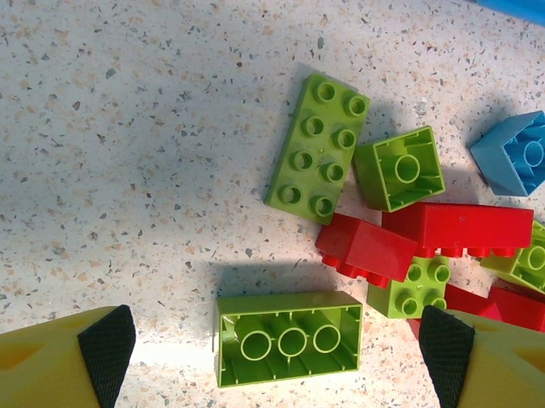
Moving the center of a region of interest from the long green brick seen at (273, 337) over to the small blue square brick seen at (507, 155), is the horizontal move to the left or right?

Right

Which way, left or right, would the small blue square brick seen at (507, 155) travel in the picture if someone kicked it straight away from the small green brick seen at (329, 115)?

Right

